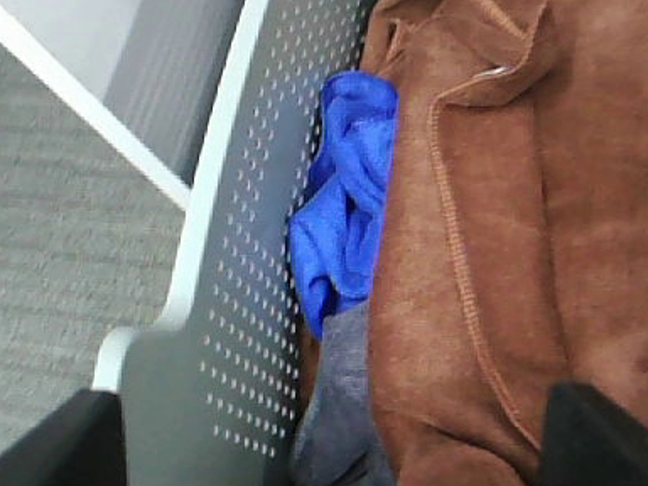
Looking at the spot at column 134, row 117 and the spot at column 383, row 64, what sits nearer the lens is the spot at column 383, row 64.
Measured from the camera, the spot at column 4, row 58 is 160.6 cm away.
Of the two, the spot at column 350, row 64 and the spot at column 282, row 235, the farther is the spot at column 350, row 64.
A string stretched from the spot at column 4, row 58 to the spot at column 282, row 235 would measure 138.8 cm.
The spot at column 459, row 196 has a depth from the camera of 37.0 cm.
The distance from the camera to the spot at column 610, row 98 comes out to 39.2 cm.
